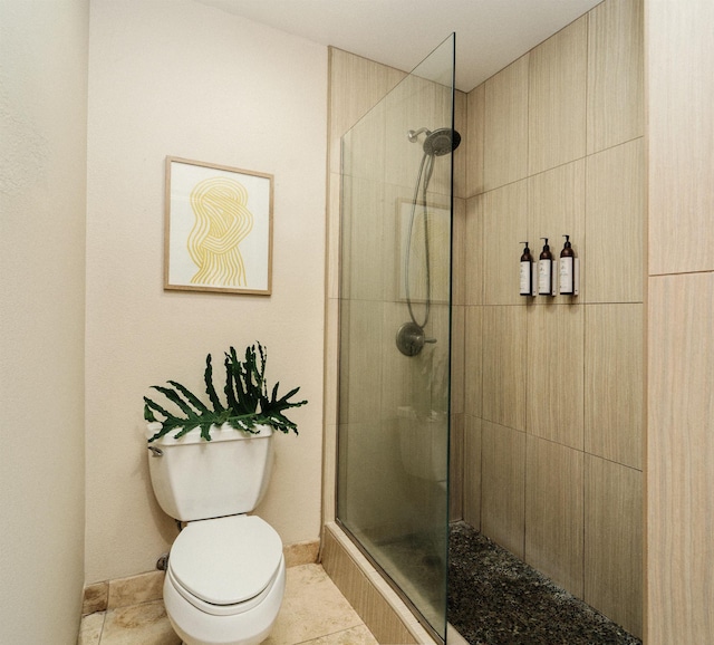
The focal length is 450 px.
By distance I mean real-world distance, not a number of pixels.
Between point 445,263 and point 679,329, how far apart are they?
0.64m

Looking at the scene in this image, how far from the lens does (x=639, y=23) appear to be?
171cm

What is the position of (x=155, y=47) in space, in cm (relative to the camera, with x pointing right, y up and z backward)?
(-83, 113, -184)

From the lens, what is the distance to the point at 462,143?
2658 millimetres

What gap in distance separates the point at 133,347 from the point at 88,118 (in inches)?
35.6

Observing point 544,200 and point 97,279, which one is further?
point 544,200

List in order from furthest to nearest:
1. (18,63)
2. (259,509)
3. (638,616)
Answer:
1. (259,509)
2. (638,616)
3. (18,63)

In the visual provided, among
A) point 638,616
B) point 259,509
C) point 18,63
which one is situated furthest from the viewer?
point 259,509

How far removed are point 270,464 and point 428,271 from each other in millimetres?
1031

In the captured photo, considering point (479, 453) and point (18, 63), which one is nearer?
point (18, 63)

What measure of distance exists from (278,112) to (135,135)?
636 mm

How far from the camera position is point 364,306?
1983 millimetres

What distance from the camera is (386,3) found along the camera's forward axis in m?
1.89

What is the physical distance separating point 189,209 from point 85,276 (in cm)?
48

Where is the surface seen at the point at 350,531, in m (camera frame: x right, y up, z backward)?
(-0.03, -0.96, -2.06)

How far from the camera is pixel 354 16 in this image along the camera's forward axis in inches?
77.5

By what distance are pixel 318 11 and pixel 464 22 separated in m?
0.66

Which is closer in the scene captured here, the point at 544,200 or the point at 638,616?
the point at 638,616

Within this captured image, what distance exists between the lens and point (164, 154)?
1.87 meters

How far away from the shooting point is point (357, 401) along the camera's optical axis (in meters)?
2.04

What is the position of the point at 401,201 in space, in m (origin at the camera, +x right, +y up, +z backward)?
(0.16, 0.45, -1.66)

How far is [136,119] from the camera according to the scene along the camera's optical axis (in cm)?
182

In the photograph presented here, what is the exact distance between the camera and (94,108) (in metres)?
1.75
